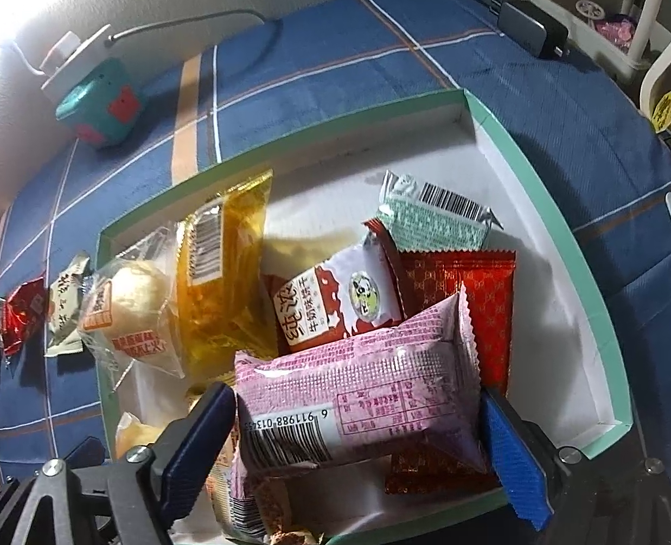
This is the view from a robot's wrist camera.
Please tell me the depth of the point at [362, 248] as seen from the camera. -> 13.8 centimetres
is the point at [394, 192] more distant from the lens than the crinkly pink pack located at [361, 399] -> yes
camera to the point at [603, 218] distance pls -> 17.1 centimetres
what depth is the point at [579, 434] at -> 13.2 centimetres
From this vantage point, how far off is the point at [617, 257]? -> 16.0 centimetres
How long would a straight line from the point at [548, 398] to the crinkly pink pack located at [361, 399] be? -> 12.1 centimetres
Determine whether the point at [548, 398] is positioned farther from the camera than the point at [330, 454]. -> yes
